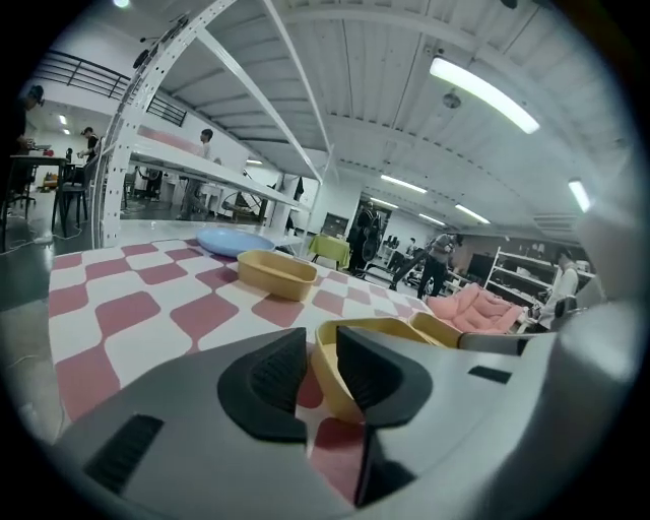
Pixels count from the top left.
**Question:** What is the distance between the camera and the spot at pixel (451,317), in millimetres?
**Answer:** Roughly 1158 mm

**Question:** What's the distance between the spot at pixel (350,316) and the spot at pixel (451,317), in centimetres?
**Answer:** Roughly 155.0 cm

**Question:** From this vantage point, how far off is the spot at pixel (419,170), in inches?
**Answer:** Roughly 121.0 in

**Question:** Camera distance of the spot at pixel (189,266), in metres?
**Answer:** Roughly 0.257 m

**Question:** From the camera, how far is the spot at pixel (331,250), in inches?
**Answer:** Roughly 105.6 in

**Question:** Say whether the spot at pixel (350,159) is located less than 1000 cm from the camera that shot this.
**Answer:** Yes

